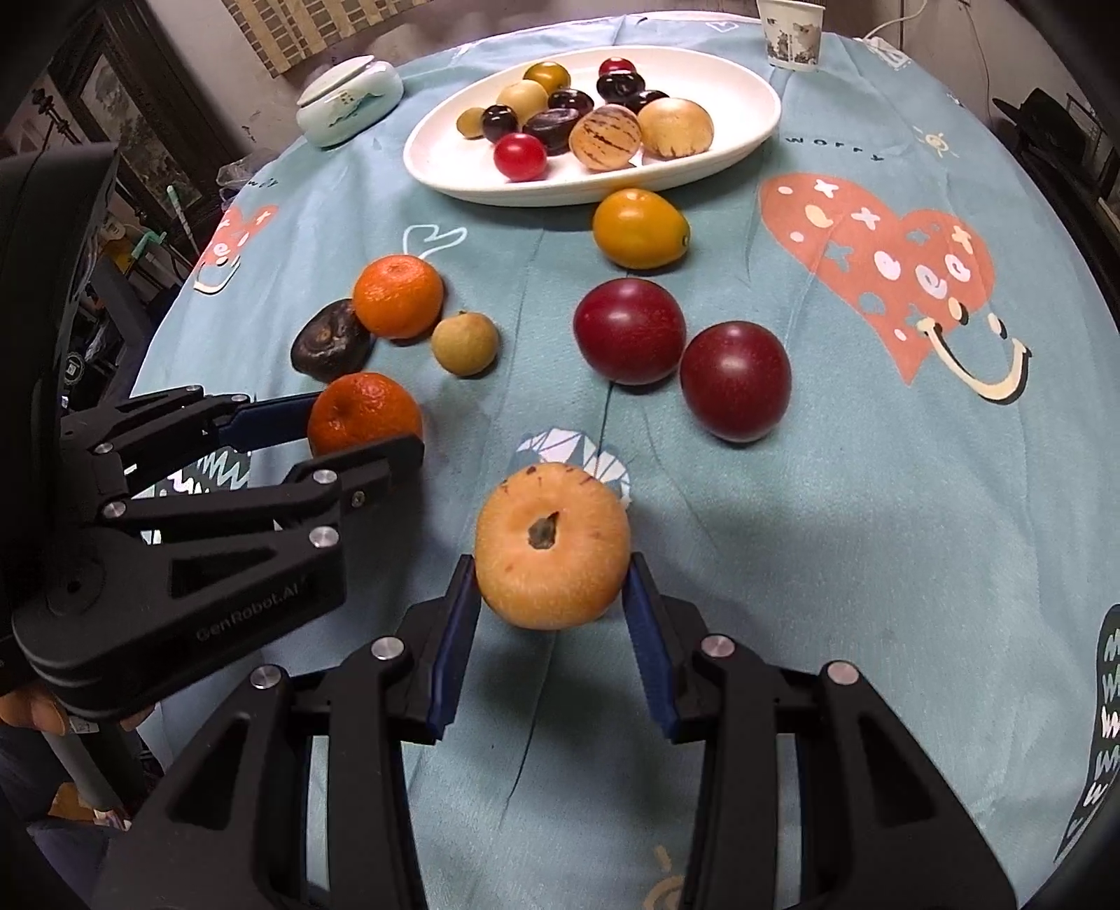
Prompt: Ignore everything else; how wide is the round tan fruit @ [550, 532]?
Response: 0.040 m

Prompt: I'd like the distance from the camera to the round tan fruit @ [550, 532].
Response: 0.108 m

